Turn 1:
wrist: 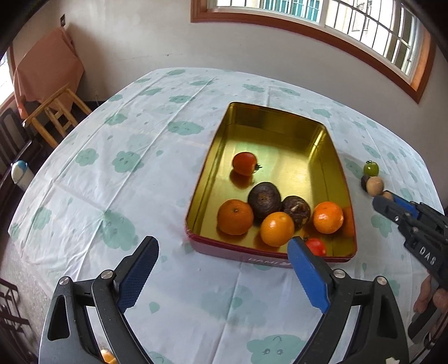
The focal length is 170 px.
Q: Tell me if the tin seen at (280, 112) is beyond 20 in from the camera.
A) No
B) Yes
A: A) No
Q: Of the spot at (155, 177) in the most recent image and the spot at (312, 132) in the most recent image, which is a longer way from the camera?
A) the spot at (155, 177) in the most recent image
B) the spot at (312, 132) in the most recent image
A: B) the spot at (312, 132) in the most recent image
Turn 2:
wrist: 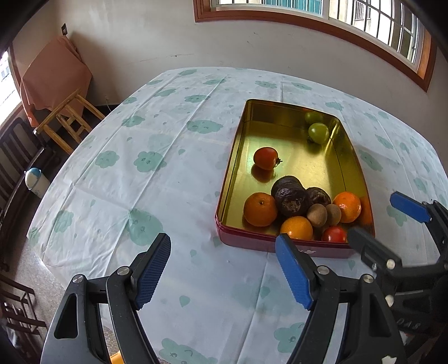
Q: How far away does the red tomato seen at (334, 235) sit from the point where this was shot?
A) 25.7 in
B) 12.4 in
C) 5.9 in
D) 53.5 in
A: C) 5.9 in
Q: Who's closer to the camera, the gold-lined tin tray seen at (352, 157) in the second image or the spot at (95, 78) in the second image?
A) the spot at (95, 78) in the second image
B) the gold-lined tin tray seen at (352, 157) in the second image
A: B) the gold-lined tin tray seen at (352, 157) in the second image
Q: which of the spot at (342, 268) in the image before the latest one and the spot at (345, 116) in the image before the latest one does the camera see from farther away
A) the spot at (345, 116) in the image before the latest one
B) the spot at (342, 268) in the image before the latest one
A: A) the spot at (345, 116) in the image before the latest one
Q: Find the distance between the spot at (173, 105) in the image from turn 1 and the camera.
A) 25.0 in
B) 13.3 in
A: B) 13.3 in
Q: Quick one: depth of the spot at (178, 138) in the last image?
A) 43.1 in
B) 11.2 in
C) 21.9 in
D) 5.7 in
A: B) 11.2 in
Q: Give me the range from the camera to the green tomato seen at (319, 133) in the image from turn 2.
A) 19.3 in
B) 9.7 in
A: B) 9.7 in
